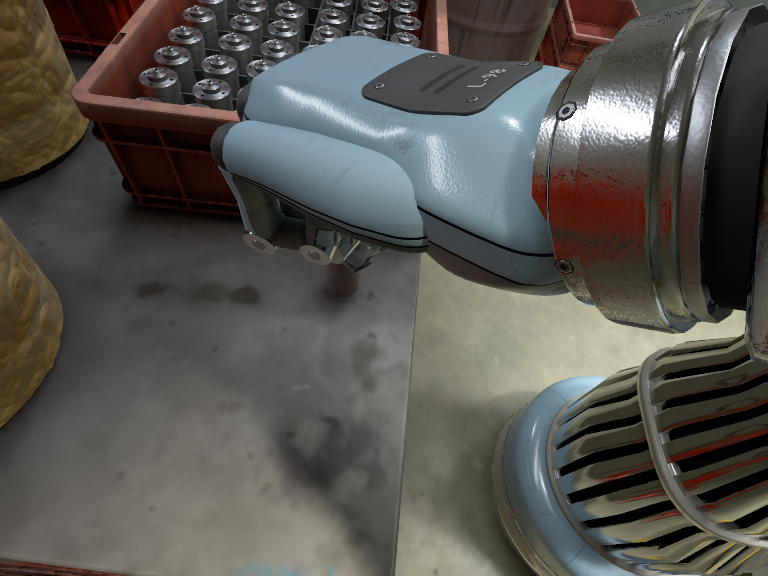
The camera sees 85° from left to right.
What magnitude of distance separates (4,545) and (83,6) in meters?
0.553

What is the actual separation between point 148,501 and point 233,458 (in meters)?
0.058

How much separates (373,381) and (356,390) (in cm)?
1.6

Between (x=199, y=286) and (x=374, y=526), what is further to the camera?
(x=199, y=286)

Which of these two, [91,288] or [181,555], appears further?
[91,288]

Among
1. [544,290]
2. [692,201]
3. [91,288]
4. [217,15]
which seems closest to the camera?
[692,201]

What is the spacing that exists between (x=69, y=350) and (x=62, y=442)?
0.073m

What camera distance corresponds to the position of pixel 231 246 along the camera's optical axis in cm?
40.5

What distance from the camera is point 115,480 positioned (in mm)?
288

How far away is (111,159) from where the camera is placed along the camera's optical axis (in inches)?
17.79

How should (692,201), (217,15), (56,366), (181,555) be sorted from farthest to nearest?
1. (217,15)
2. (56,366)
3. (181,555)
4. (692,201)

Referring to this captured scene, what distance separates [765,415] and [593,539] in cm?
44.1

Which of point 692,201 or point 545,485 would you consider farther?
point 545,485

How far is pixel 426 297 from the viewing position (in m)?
1.379

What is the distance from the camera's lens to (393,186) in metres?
0.105

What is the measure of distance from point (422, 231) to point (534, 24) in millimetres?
2191

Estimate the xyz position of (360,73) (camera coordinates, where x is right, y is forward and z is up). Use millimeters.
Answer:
(-7, 128, 65)

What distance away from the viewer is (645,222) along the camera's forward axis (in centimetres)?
6.8

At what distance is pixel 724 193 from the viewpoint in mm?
65

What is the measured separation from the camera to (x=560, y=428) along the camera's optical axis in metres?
0.882

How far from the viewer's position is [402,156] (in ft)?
0.351

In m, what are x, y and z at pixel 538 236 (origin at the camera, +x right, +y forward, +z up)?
(0.032, 0.088, 0.011)

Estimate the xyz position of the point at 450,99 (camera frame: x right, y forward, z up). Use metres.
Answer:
(0.017, 0.105, 0.047)
